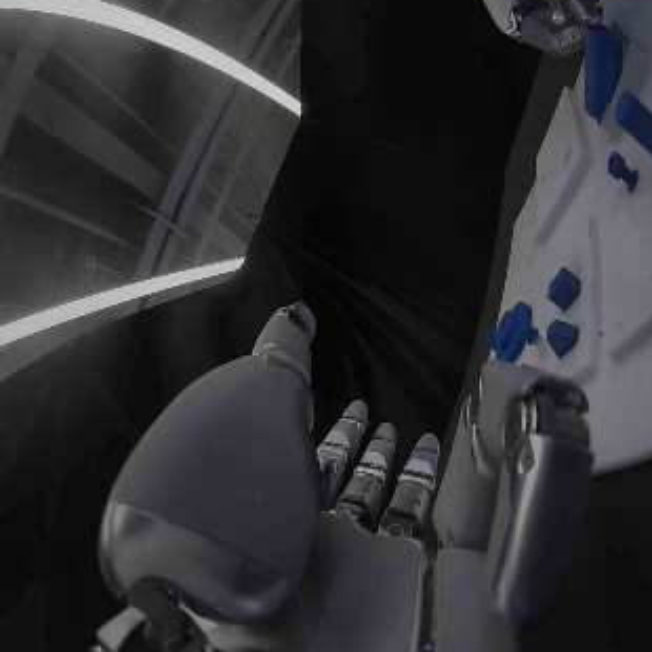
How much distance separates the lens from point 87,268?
1.824 metres

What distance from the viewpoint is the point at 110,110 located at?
1548mm

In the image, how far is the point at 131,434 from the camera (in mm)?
652

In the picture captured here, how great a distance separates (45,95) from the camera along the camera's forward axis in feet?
3.405

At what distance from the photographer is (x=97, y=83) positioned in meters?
1.372

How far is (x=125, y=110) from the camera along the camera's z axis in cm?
165.7

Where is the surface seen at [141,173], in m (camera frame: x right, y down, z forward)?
(-1.517, -1.072, 1.986)

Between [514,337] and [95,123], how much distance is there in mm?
2489

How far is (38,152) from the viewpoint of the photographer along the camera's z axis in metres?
1.140

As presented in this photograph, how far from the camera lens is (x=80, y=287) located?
1818 millimetres

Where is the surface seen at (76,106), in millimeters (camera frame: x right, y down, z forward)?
(-1661, -1285, 1287)

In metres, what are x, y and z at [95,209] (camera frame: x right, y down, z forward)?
(-1.756, -0.767, 1.702)

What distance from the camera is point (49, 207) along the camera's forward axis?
4.437ft
